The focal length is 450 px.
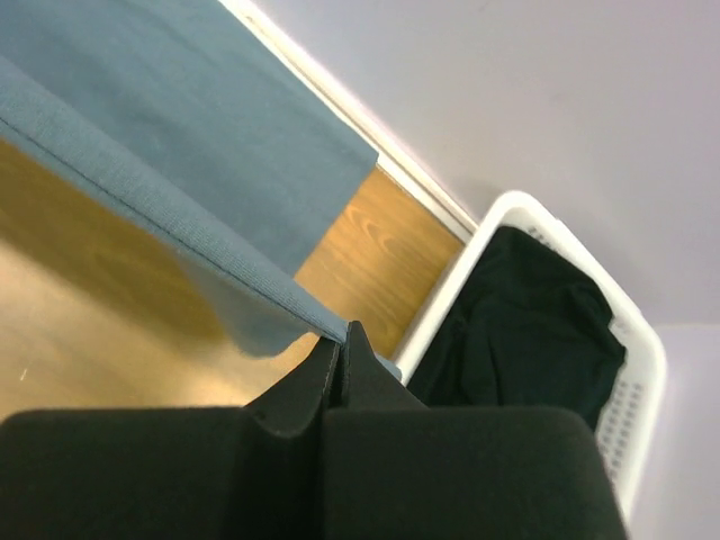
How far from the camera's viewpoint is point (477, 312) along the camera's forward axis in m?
0.400

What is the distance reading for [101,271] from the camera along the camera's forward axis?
0.327 meters

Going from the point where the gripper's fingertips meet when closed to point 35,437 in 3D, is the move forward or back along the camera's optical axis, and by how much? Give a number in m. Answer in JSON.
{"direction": "back", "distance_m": 0.116}

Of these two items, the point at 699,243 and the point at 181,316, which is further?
the point at 699,243

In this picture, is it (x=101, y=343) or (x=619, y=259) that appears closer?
(x=101, y=343)

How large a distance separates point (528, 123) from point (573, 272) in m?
0.153

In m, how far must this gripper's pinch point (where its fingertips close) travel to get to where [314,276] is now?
0.260

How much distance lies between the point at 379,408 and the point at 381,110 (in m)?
0.421

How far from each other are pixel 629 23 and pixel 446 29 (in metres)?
0.129

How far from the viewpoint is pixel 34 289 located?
30.6 centimetres

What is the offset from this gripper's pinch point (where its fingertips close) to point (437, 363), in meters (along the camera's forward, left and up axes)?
(0.216, -0.067, -0.055)

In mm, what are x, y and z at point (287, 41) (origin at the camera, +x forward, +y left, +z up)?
(433, 73, 228)

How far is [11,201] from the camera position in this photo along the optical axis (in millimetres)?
308

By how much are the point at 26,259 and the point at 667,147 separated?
47.6cm

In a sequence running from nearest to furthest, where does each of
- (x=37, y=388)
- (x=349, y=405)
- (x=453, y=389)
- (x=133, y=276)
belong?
1. (x=349, y=405)
2. (x=37, y=388)
3. (x=133, y=276)
4. (x=453, y=389)

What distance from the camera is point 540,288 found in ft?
1.422

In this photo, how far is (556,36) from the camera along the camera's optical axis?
31.3cm

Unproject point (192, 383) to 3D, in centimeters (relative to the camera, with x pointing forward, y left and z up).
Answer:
(34.3, 13.1, -8.5)

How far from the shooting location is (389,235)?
45.1 cm

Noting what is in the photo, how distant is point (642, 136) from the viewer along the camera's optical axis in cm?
33.9

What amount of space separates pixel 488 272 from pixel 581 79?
0.175 metres

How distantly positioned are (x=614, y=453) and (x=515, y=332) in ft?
0.479

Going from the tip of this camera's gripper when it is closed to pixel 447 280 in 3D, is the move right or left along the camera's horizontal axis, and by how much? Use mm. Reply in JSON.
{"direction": "right", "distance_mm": 71}

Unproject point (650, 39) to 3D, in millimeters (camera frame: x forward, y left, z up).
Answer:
(285, -187, 151)

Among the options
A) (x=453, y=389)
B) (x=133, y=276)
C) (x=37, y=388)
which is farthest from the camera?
(x=453, y=389)

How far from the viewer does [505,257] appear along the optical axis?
422mm

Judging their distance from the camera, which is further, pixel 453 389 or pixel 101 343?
pixel 453 389
